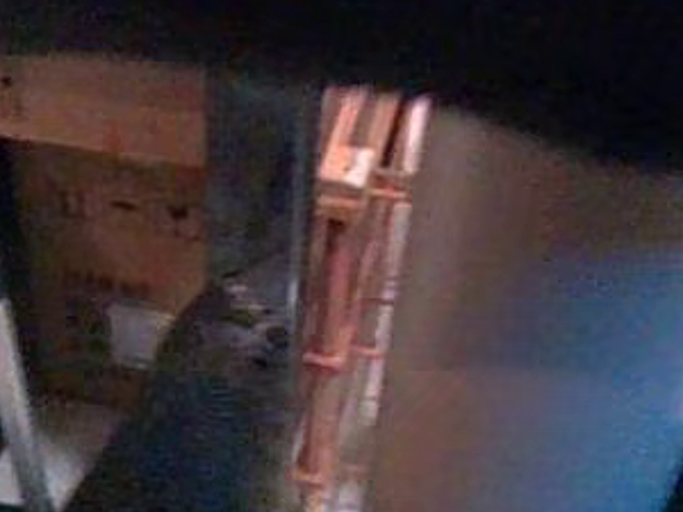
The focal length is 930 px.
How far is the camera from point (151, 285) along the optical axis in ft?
2.97

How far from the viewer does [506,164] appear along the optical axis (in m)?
0.06

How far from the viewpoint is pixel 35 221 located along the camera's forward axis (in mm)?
877

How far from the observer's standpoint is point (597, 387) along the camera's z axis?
58 millimetres

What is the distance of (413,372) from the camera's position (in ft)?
0.21

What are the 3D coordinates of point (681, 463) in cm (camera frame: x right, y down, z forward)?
(2.5, 1.6, 6.9)

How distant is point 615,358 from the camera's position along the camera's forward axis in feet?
0.19

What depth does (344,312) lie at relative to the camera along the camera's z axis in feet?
2.57

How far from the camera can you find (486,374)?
0.06 meters

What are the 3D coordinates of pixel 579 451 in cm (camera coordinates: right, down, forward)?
(1.5, 1.3, 6.0)

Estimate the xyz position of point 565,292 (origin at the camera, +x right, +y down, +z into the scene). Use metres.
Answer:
(0.014, 0.002, 0.057)

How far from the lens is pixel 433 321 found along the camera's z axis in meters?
0.06
